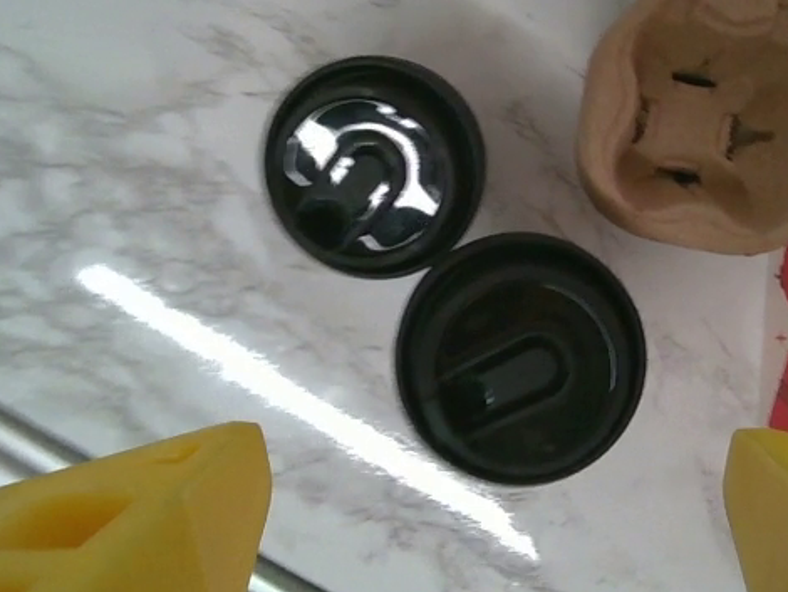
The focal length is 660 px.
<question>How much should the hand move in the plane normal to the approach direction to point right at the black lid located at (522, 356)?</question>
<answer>right 0.7cm, down 6.4cm</answer>
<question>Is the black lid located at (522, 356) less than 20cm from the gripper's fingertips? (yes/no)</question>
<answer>yes</answer>
